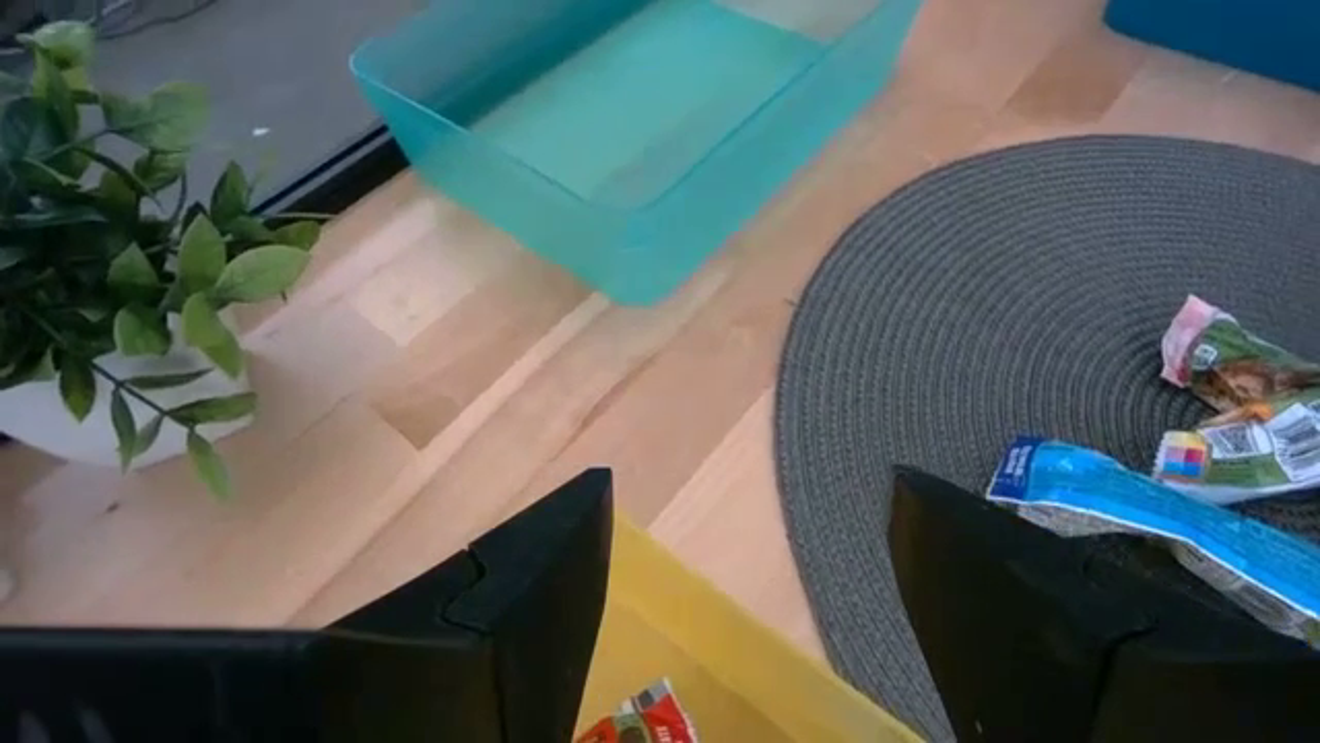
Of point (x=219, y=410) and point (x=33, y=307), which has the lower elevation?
point (x=219, y=410)

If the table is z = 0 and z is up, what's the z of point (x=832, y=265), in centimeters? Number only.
0.0

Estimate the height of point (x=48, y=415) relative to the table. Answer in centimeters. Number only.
5.7

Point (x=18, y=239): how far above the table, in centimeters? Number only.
10.5

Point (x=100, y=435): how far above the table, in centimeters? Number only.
4.2

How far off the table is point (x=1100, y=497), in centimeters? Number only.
3.3

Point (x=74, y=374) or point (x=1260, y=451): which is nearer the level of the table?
point (x=1260, y=451)

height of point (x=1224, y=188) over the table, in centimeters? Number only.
0.0

